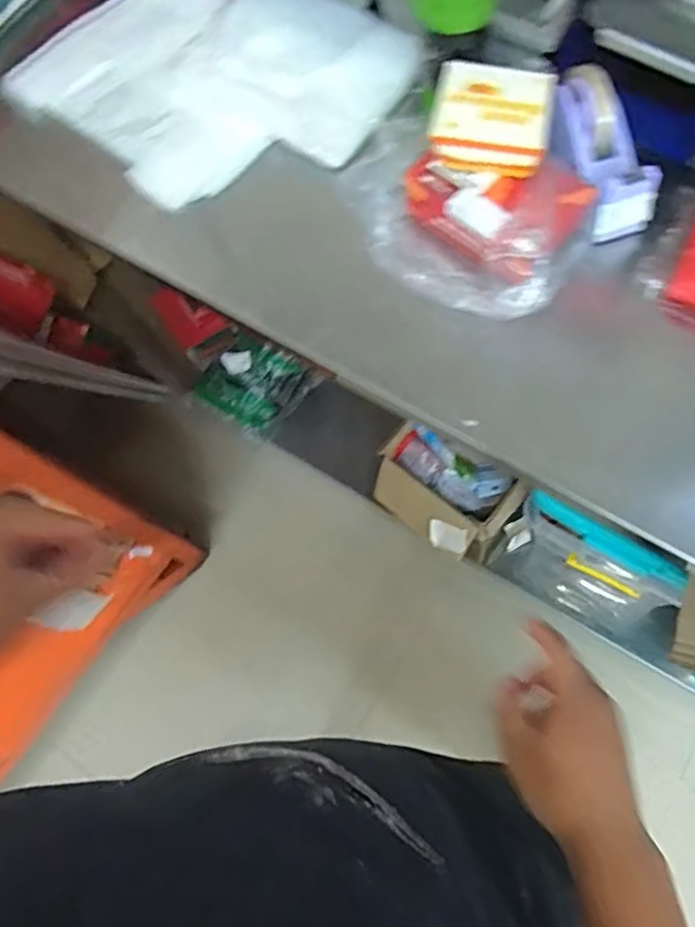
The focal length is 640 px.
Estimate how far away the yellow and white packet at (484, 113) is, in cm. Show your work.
Opposite edges: (427, 120), (550, 119)
True size ~ 12.6 cm
Size in pixels = sqrt((550 - 427)**2 + (120 - 119)**2) = 123 px
Distance from the camera = focal length * true size / size in pixels = 640 * 12.6 / 123 = 65.6 cm
